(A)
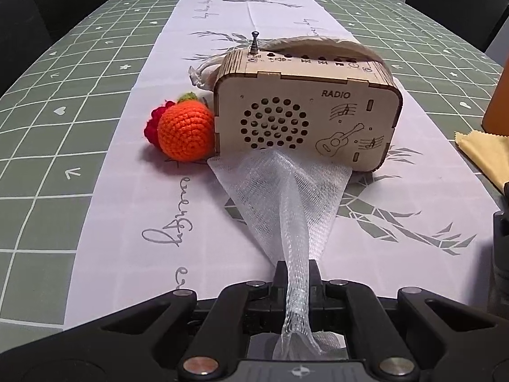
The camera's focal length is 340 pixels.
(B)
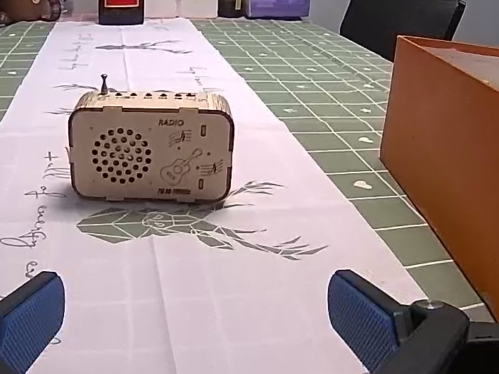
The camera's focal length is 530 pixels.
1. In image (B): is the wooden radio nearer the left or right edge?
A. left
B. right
A
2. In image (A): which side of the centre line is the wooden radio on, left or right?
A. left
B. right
B
